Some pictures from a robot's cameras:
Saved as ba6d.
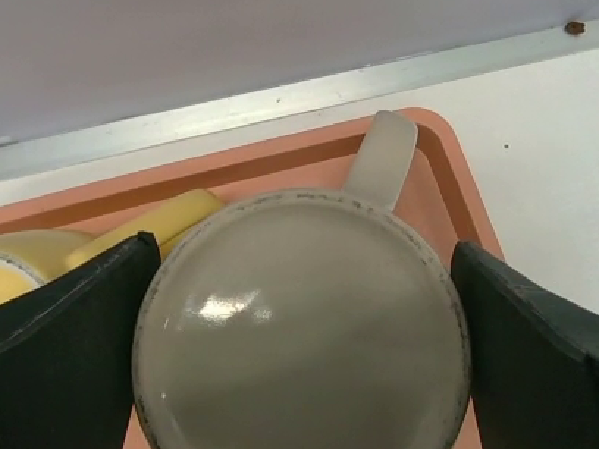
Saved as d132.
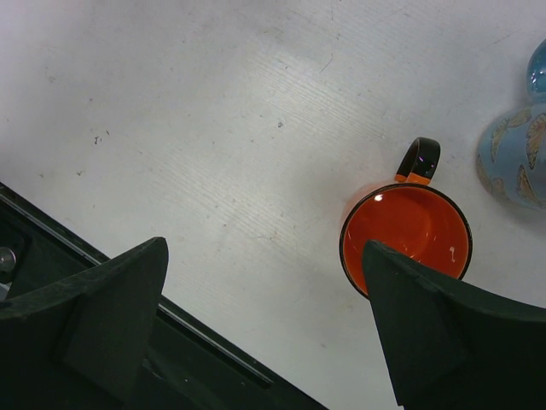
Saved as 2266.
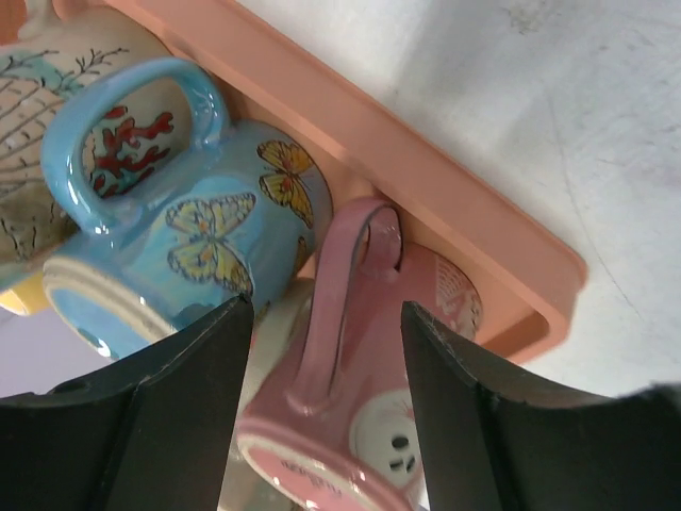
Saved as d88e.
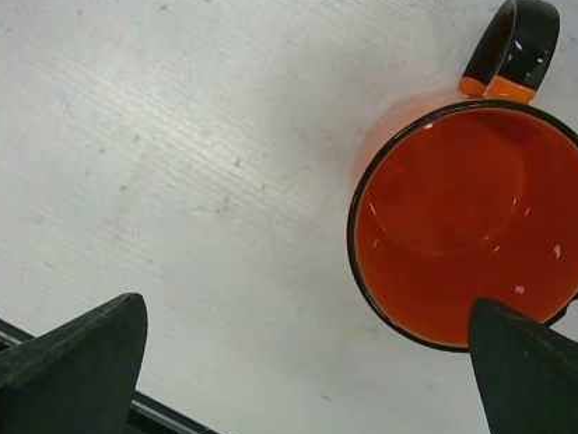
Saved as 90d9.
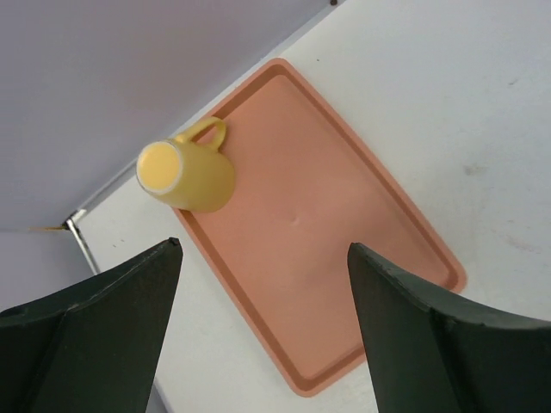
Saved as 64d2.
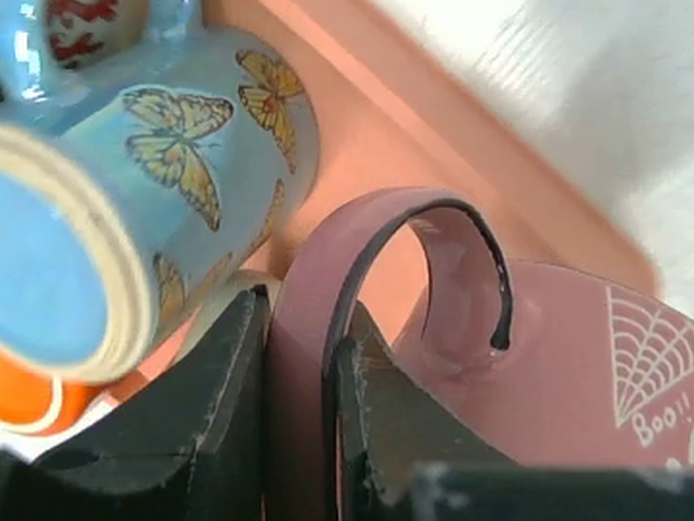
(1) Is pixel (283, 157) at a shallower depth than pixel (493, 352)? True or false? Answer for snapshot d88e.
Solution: false
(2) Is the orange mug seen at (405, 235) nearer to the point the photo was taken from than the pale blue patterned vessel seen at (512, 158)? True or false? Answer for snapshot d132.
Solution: false
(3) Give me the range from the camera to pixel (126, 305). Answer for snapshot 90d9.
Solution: approximately 9.8 cm
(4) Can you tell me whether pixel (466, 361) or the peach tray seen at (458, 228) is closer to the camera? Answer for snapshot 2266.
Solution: pixel (466, 361)
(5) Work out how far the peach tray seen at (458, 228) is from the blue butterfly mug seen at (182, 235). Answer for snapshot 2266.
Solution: approximately 11.3 cm
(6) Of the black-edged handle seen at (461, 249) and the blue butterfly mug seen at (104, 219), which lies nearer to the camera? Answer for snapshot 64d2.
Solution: the black-edged handle
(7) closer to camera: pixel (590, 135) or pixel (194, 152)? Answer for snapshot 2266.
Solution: pixel (590, 135)
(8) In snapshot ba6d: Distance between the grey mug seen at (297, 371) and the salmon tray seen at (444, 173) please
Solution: approximately 17.3 cm
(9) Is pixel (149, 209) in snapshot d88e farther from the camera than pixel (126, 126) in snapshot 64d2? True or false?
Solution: true
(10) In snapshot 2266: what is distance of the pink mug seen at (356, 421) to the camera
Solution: approximately 15.7 cm
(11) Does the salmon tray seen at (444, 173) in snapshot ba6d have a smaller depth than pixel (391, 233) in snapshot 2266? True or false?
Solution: false
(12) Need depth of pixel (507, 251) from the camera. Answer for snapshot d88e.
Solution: approximately 24.2 cm
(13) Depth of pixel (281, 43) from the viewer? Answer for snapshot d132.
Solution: approximately 30.8 cm
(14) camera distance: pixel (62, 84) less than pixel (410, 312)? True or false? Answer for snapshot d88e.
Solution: false
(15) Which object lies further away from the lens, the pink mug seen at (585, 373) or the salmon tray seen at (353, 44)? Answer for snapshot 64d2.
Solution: the salmon tray
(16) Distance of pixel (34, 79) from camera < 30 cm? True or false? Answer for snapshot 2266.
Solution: true
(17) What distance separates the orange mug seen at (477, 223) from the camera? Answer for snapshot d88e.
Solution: approximately 26.0 cm
